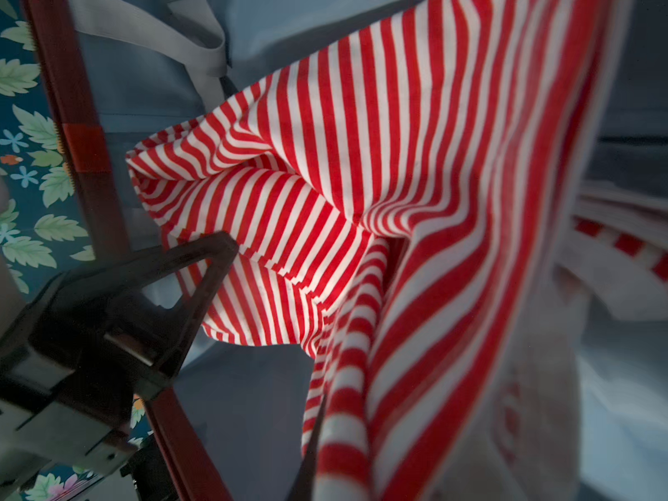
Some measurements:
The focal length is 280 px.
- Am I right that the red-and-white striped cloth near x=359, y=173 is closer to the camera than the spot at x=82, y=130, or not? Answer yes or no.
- Yes.
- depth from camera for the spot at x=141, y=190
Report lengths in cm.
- 19.2 cm.
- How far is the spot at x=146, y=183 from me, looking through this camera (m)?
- 0.191 m.
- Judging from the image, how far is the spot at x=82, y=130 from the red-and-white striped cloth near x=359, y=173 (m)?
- 0.203 m.
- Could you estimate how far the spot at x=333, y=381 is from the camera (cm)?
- 7.5 cm.
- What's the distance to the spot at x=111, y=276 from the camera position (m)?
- 0.152 m.
